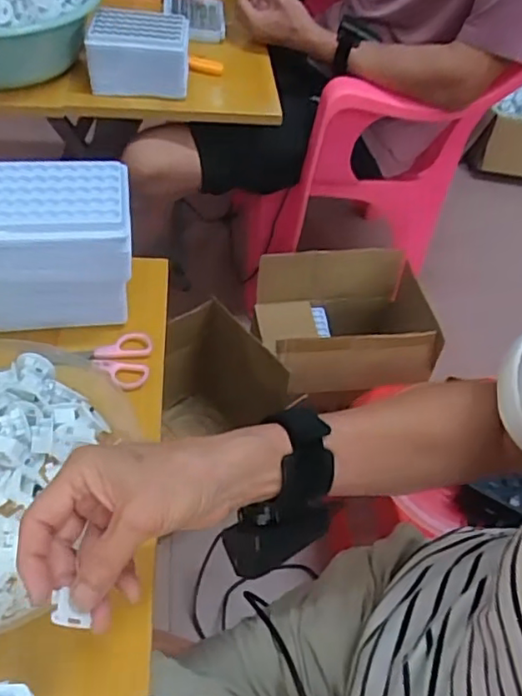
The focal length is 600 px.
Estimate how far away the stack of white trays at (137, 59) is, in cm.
81.7
